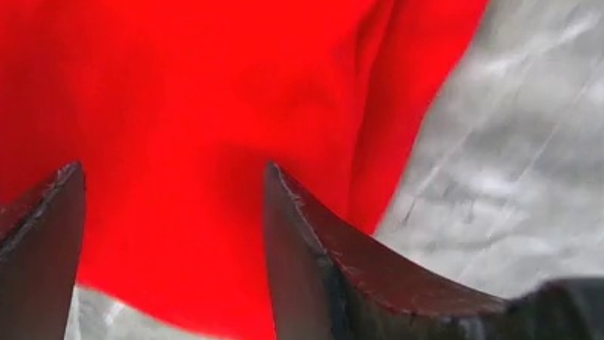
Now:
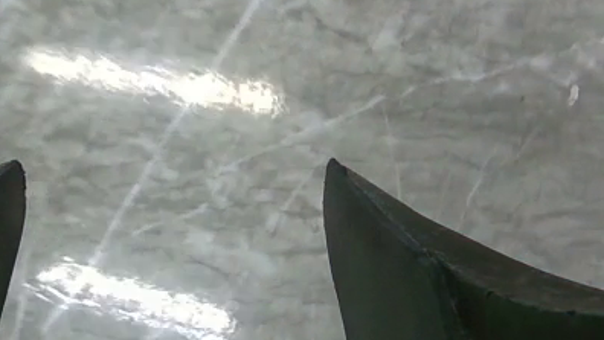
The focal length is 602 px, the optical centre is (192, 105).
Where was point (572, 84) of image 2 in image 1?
out of view
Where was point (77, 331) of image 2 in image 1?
[148, 324]
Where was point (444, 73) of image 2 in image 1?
out of view
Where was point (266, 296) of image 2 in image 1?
hidden
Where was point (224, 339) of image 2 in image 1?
out of view
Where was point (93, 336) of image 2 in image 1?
[169, 330]
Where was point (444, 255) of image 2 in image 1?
on the gripper
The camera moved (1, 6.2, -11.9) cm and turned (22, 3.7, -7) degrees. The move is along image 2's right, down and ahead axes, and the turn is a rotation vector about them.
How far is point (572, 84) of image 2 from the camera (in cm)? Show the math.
Same point in image 1: out of view, so can't triangulate
Depth ~ 27.2 cm
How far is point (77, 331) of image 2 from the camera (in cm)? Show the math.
Same point in image 1: (148, 324)
Lens distortion: small
With the camera's turn undone = (148, 324) rotated by (-22, -3.7, 7) degrees = (41, 638)
Parallax in y = 638 - 331 = 307 px
Pixels from centre = 638 - 105 = 533 px
Depth = (focal length * move down - pixels from centre * move ahead) / parallax = (602 * 6.2 - 533 * (-11.9)) / 307 = (3732.4 - (-6342.7)) / 307 = 10075.1 / 307 = 32.8 cm
